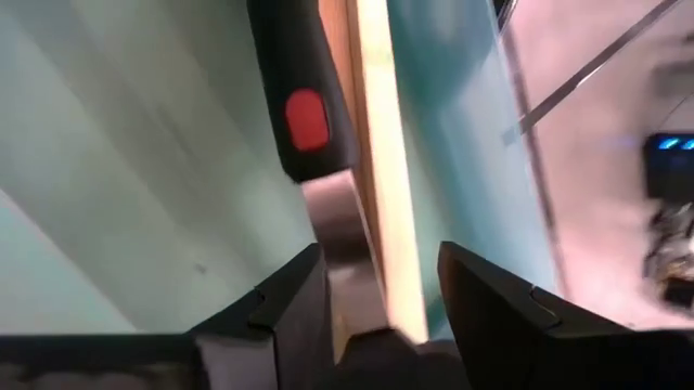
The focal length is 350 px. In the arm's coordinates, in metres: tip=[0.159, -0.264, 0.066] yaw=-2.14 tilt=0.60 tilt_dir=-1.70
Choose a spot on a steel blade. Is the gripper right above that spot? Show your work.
Steel blade: at (330, 270)
Going straight down, the gripper lands at: (291, 214)
Error right in the image ≈ -0.018 m, ignoring height (the point only appears right of the landing spot because of the viewpoint)
Error up in the image ≈ -0.004 m
Image right, in the arm's axes = (cos(yaw), sin(yaw)) = (cos(-2.14), sin(-2.14)) = (-0.539, -0.842)
Image up, in the arm's axes = (-sin(yaw), cos(yaw)) = (0.842, -0.539)
Move = error right × image right + error up × image up = -0.018 × (-0.539, -0.842) + (-0.004) × (0.842, -0.539) = (0.006, 0.017) m
Target = tip + move = (0.159, -0.264) + (0.006, 0.017) = (0.165, -0.247) m
Distance to move = √(0.006² + 0.017²) = 0.018 m
Lined up (within 0.02 m)? 0.018 < 0.02, so yes
